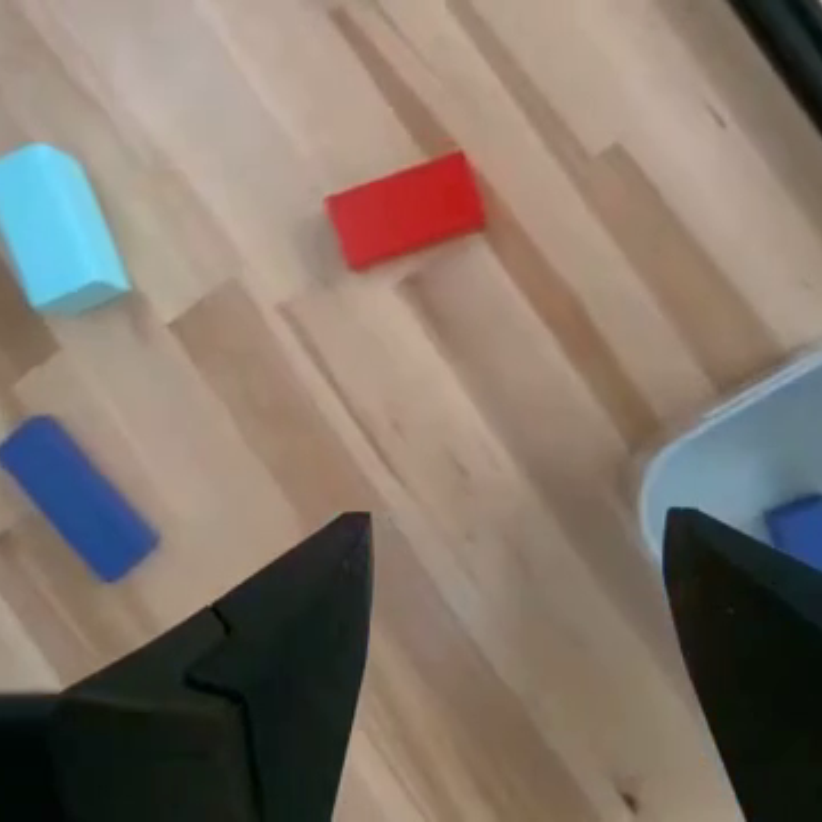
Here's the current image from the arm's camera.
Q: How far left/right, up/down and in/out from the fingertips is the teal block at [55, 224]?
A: 17 centimeters to the left, 2 centimeters up and 21 centimeters forward.
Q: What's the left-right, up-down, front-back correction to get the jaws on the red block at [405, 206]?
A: 3 centimeters to the left, 3 centimeters up and 22 centimeters forward.
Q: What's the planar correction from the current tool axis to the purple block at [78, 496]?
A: 17 centimeters to the left and 9 centimeters down.
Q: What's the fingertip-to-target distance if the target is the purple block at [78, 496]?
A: 27 centimeters.
